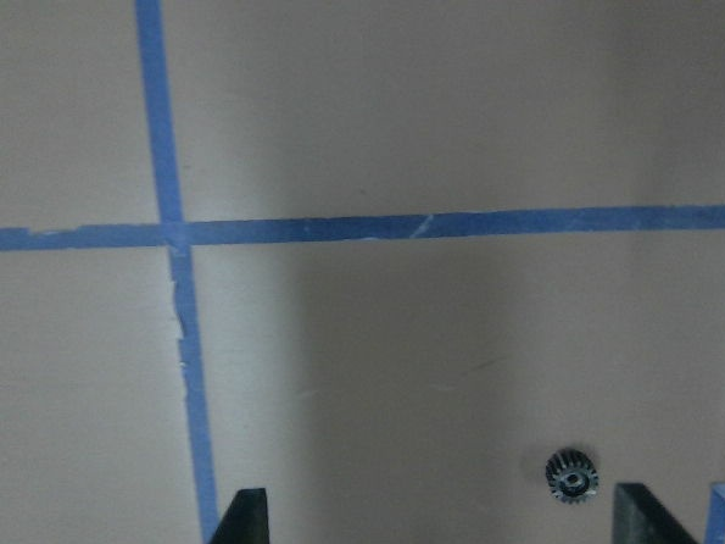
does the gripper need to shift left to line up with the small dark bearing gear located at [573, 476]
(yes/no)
No.

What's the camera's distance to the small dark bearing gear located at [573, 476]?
Somewhere near 260 mm.

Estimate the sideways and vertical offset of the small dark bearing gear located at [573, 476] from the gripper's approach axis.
Move 70 mm right and 37 mm down.

